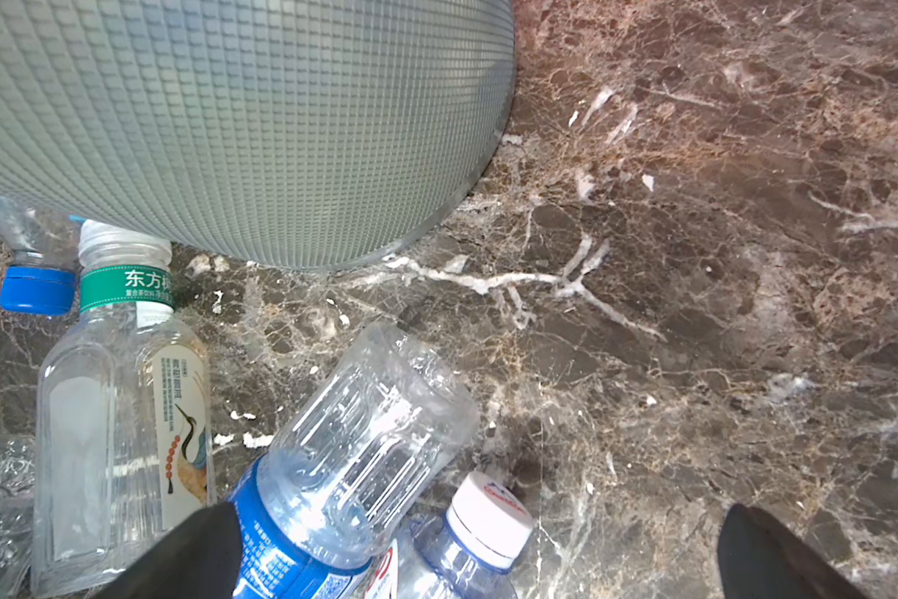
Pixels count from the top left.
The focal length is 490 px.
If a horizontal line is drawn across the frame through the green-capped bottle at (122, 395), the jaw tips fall below it.
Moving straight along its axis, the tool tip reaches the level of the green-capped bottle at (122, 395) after 11.0 cm.
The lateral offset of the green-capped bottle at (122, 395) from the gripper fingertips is 15.6 cm left.
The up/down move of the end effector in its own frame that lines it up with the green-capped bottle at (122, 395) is 6.5 cm down.
